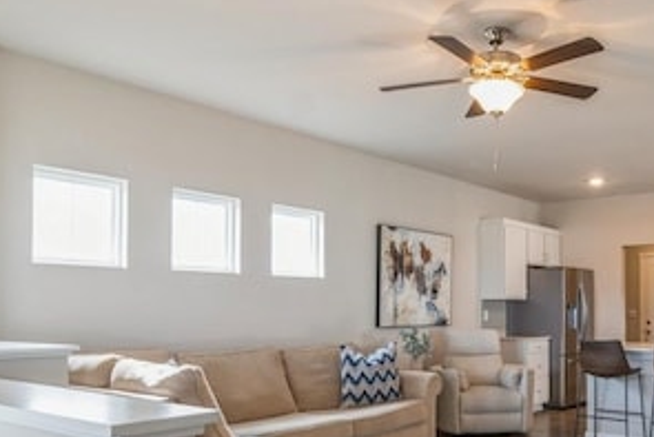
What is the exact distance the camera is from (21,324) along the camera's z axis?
4.08 meters

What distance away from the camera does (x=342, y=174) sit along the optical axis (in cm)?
610

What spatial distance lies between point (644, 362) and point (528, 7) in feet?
11.8

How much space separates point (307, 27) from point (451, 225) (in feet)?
13.3

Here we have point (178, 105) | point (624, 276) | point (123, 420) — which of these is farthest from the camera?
point (624, 276)

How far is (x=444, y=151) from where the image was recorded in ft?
20.1

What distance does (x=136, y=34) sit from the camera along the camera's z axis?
3.84 m

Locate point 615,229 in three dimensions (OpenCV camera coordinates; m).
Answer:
(3.56, 0.12, 7.90)

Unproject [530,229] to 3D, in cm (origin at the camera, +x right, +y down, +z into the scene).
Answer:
(242, 13, 773)

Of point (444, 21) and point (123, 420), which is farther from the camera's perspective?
point (444, 21)

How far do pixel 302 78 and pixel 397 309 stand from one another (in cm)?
277

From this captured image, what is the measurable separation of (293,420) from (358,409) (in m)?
0.68

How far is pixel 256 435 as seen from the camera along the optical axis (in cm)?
402

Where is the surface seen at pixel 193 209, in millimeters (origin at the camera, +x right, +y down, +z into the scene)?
(-926, -33, 5125)

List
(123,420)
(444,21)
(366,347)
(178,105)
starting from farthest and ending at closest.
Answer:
1. (366,347)
2. (178,105)
3. (444,21)
4. (123,420)

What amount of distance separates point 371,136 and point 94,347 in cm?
269

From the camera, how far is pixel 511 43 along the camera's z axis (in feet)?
11.5

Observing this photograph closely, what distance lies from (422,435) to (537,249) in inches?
138

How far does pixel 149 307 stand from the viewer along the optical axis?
4664 mm

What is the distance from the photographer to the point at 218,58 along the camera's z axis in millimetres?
4128

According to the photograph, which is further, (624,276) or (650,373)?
(624,276)

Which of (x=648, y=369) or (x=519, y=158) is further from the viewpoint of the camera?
(x=519, y=158)

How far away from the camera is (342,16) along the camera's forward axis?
3402mm
